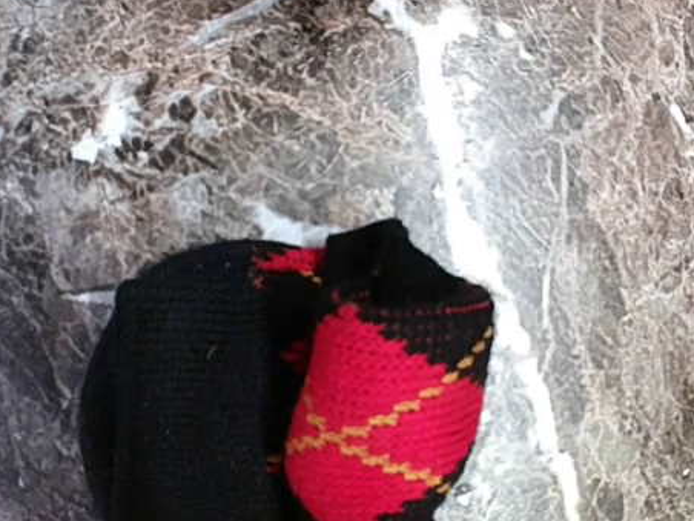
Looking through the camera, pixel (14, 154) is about 9.9 centimetres away.
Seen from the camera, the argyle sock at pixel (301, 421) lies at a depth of 7.8 centimetres.
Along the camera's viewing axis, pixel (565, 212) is 11.6 centimetres out.
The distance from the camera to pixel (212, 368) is 8.8 centimetres.
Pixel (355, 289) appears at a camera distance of 7.7 centimetres.
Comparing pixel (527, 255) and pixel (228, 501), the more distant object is pixel (527, 255).
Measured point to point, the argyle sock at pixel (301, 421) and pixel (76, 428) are 5.9 centimetres apart.
